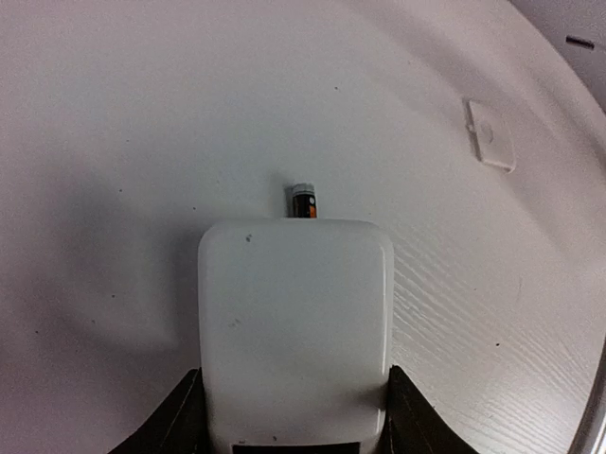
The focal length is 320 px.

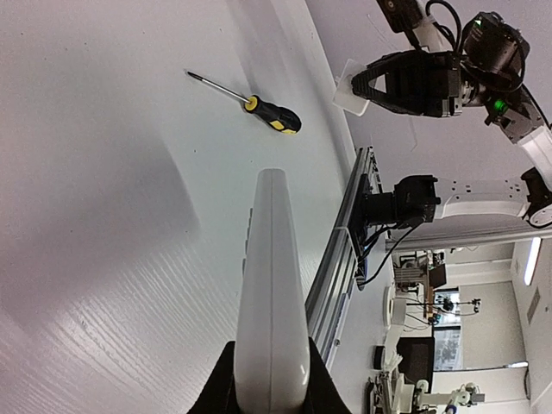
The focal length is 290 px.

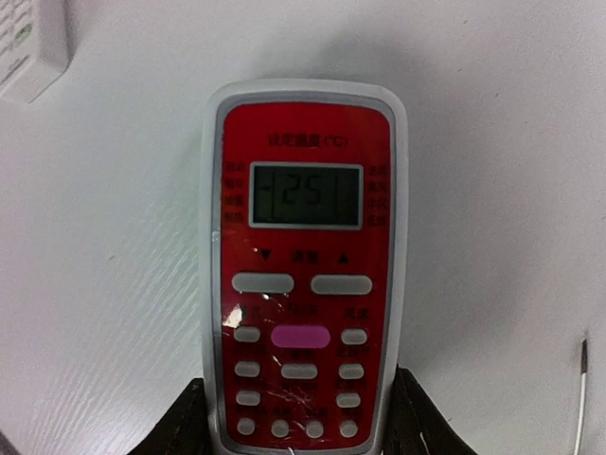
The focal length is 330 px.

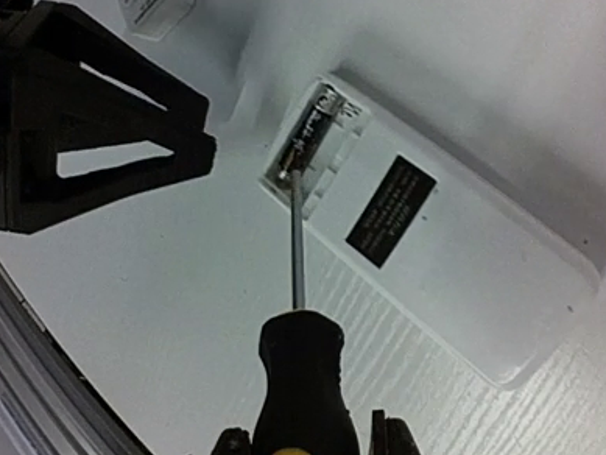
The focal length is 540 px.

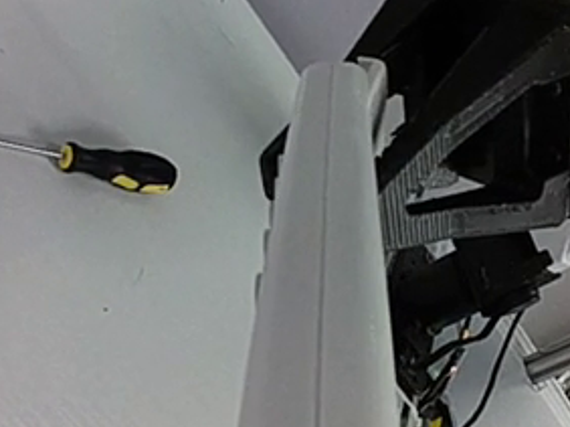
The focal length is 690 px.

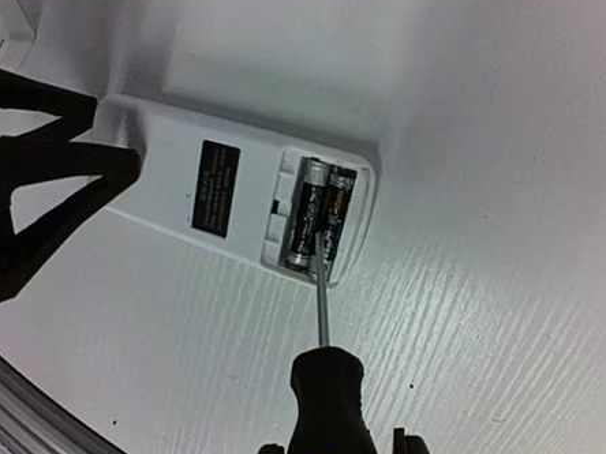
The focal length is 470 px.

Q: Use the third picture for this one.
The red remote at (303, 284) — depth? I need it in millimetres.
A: 76 mm
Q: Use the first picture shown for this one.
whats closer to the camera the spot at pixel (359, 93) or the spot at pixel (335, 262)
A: the spot at pixel (335, 262)
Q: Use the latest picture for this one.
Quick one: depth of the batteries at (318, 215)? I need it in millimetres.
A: 176 mm
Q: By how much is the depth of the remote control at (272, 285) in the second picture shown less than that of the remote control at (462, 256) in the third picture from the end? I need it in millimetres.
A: 97 mm
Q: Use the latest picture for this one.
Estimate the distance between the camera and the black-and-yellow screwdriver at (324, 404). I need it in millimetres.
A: 93 mm
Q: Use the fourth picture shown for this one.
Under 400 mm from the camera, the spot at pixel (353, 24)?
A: yes
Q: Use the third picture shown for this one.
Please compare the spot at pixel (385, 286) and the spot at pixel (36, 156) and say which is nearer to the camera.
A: the spot at pixel (385, 286)
